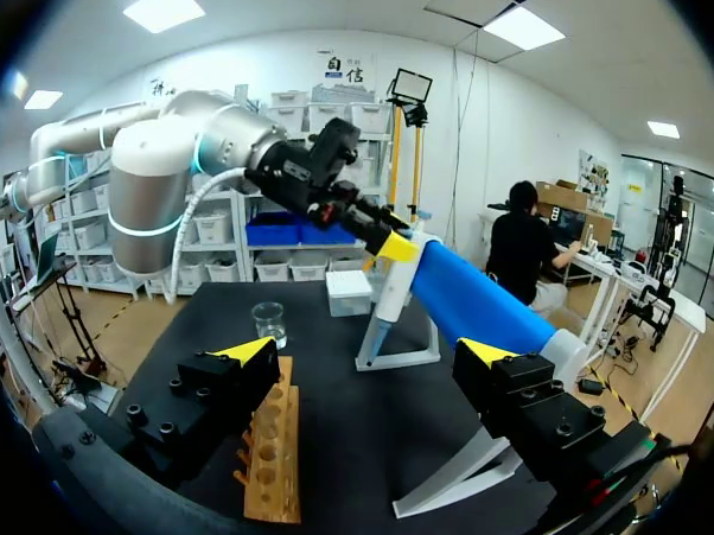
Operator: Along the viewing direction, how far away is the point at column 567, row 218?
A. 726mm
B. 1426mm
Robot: B. 1426mm
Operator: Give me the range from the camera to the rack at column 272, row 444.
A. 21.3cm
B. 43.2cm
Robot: A. 21.3cm
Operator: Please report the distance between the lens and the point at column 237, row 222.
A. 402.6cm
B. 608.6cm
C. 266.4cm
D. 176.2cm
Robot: D. 176.2cm
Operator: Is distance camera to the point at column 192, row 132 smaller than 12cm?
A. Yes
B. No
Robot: B. No
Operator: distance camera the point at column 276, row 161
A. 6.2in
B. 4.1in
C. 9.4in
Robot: C. 9.4in
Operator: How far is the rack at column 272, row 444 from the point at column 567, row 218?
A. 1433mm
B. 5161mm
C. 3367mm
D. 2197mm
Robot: D. 2197mm
